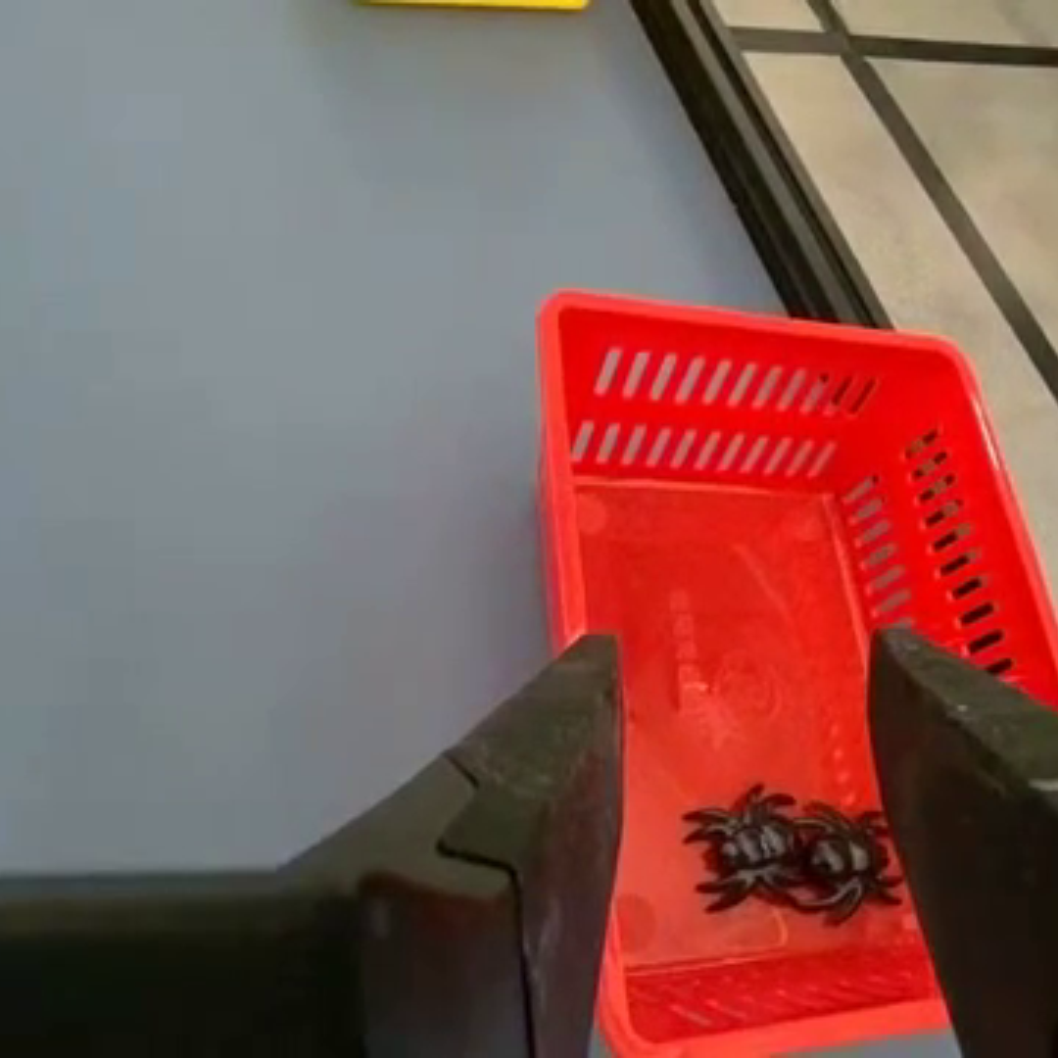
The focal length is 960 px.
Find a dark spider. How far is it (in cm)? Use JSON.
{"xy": [753, 853], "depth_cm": 21.9}
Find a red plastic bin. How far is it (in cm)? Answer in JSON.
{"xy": [780, 509], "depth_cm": 27.2}
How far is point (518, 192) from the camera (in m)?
0.30
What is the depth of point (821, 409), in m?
0.25
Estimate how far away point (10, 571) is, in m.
0.20
